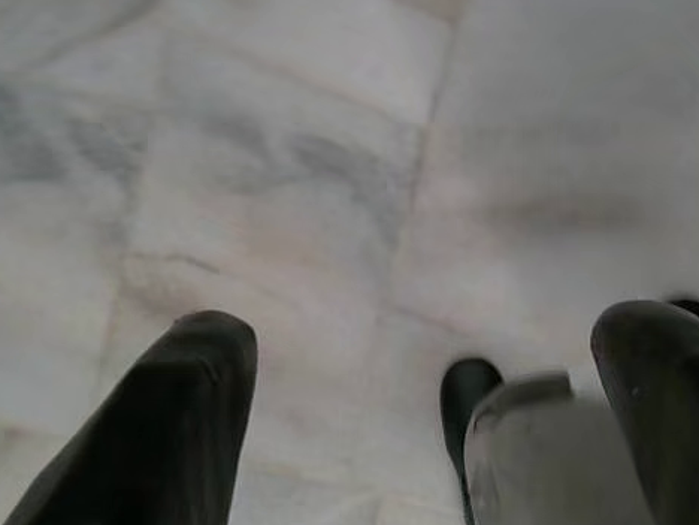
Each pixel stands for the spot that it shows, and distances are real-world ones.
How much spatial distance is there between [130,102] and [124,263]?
0.550 ft

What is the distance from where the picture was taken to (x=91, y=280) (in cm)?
65.2

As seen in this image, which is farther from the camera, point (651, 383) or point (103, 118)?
point (103, 118)

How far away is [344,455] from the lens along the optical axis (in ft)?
2.03

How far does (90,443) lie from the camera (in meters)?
0.06

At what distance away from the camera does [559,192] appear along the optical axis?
0.61 meters

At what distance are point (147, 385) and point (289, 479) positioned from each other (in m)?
0.59

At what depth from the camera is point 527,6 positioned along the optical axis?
62.2cm

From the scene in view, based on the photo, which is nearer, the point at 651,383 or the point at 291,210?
the point at 651,383

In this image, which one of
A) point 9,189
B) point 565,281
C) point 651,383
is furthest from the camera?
point 9,189

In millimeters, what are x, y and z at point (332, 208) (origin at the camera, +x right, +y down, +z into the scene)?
(-17, -55, 632)

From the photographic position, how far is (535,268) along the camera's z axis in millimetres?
611

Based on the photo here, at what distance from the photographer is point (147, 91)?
65.4cm

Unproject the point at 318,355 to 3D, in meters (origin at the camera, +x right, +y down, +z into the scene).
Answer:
(-0.031, 0.095, 0.626)

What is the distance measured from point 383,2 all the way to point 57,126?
0.36m

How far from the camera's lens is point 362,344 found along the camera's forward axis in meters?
0.62

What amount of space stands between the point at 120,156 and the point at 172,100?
0.08 metres

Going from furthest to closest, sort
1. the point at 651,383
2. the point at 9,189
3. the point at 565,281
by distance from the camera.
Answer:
the point at 9,189 → the point at 565,281 → the point at 651,383

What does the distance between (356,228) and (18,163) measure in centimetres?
36.1

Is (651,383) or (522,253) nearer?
(651,383)

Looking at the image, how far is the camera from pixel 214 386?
0.08 metres

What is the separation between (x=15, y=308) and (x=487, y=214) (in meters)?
0.50

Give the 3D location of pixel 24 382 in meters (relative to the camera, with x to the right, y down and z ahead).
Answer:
(-0.339, 0.126, 0.655)
